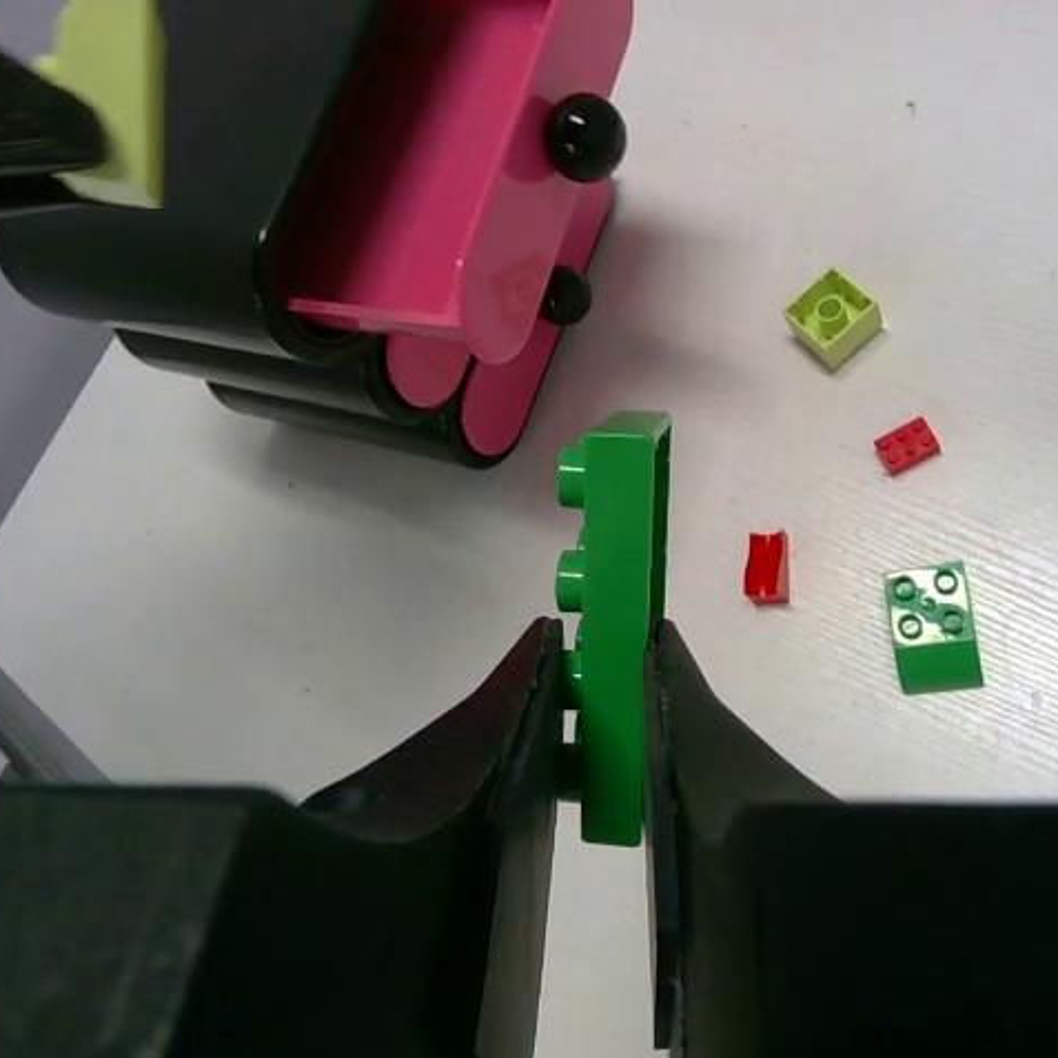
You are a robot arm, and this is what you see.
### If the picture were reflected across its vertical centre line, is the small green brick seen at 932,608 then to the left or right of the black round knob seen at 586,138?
left

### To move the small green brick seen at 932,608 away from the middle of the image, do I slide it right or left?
right

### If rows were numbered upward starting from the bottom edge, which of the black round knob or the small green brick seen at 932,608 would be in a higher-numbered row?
the black round knob

